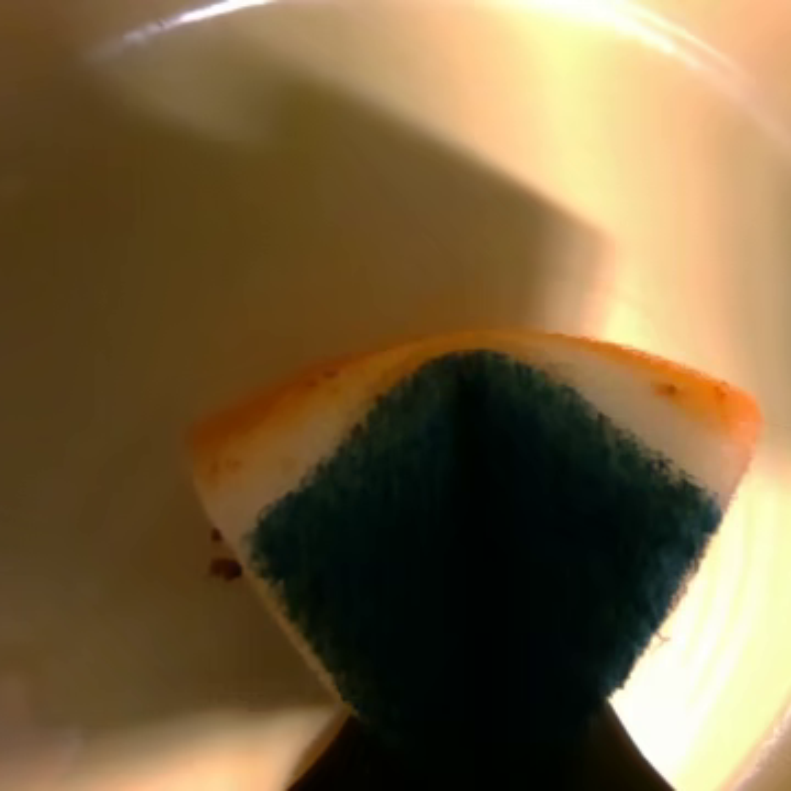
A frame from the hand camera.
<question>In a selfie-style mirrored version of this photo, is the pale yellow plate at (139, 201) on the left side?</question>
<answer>no</answer>
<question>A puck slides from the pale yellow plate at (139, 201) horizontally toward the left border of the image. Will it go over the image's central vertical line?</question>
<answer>no</answer>
